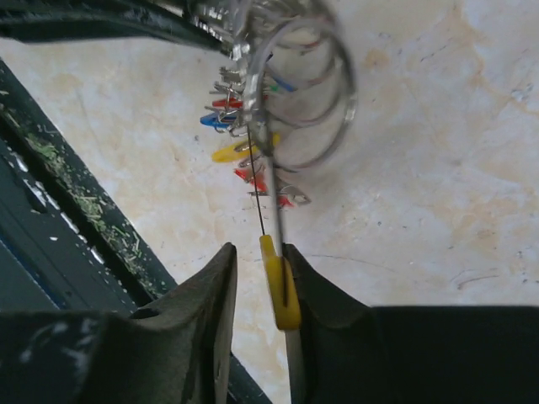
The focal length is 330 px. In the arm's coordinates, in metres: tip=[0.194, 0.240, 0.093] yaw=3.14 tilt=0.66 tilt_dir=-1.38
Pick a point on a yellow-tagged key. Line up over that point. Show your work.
Yellow-tagged key: at (234, 151)
Spot straight below the gripper: (280, 205)
Gap right in the image ≈ -0.032 m
Gap up in the image ≈ 0.037 m
Image right, in the arm's axes = (cos(yaw), sin(yaw)) = (cos(3.14), sin(3.14)) = (-1.000, 0.002)
Image up, in the arm's axes = (-sin(yaw), cos(yaw)) = (-0.002, -1.000)
Move = gap right * image right + gap up * image up = -0.032 * (-1.000, 0.002) + 0.037 * (-0.002, -1.000) = (0.032, -0.037) m
New position = tip + move = (0.194, 0.240) + (0.032, -0.037) = (0.226, 0.203) m
Length of the move = sqrt(0.032^2 + (-0.037)^2) = 0.049 m
Already lined up (within 0.02 m)? 0.049 >= 0.02, so no
